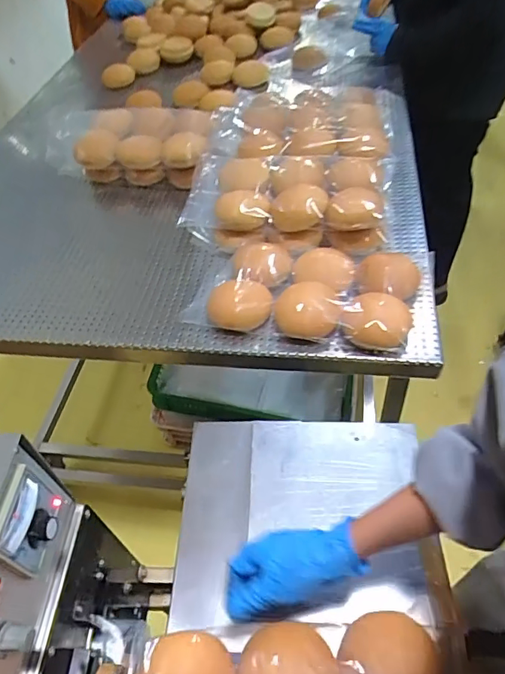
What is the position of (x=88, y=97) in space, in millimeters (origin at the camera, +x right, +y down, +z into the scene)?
(-573, -836, 1683)

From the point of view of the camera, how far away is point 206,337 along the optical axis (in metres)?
0.746

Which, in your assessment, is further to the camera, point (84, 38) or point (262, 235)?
point (84, 38)

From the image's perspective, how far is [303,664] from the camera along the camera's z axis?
468 millimetres

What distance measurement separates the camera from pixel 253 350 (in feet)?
2.381

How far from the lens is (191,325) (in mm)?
755

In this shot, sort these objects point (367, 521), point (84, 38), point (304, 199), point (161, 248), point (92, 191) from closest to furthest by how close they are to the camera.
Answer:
point (367, 521)
point (304, 199)
point (161, 248)
point (92, 191)
point (84, 38)

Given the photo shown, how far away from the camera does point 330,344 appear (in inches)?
27.60

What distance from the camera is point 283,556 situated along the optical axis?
0.467 m

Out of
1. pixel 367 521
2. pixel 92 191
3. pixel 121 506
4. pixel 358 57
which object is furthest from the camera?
pixel 121 506

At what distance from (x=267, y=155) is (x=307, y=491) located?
2.073ft

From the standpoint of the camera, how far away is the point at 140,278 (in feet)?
3.108

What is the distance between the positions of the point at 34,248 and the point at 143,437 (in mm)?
864

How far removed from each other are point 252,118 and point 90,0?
1.307 metres

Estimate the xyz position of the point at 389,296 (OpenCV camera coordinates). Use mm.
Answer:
(204, -60, 718)

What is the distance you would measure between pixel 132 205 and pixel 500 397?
0.916 m

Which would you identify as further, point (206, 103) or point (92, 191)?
point (206, 103)

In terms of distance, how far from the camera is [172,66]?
5.409ft

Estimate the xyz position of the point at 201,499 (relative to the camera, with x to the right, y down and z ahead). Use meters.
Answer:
(-0.065, 0.205, 0.607)

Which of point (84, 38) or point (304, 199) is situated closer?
point (304, 199)

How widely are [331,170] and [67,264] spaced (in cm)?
70.9

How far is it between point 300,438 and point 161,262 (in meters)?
0.437

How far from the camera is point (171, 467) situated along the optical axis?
1407 mm
